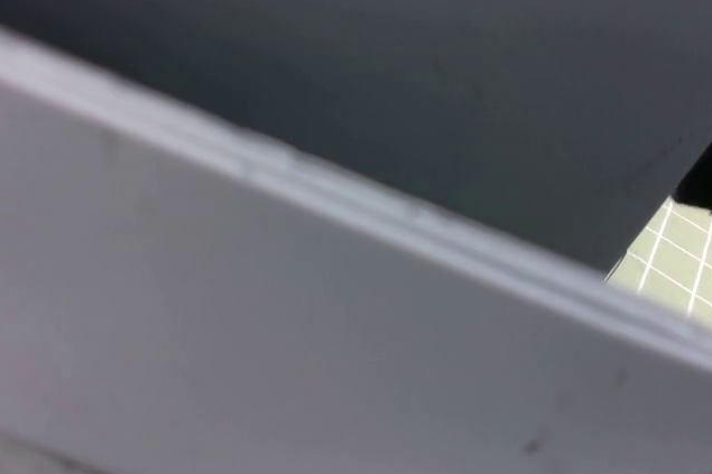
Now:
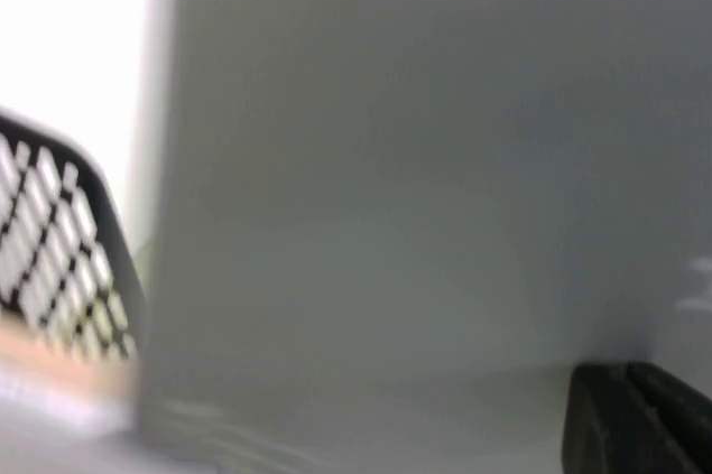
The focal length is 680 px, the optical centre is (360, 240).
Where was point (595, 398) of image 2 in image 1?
on the gripper
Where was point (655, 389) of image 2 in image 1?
on the gripper
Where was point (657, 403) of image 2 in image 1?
on the gripper
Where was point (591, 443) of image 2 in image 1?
on the gripper
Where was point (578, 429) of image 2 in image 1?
on the gripper
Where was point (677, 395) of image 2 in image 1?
on the gripper
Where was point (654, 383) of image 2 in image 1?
on the gripper
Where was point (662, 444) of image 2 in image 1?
on the gripper
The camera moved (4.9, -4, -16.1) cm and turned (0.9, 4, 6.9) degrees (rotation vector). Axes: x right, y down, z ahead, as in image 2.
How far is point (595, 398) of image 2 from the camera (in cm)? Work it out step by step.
Same point in image 1: it moves with the camera, so can't triangulate
Depth by eye ≈ 10.1 cm
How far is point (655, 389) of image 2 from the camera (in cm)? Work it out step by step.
Same point in image 1: it moves with the camera, so can't triangulate
Depth by eye ≈ 10.2 cm
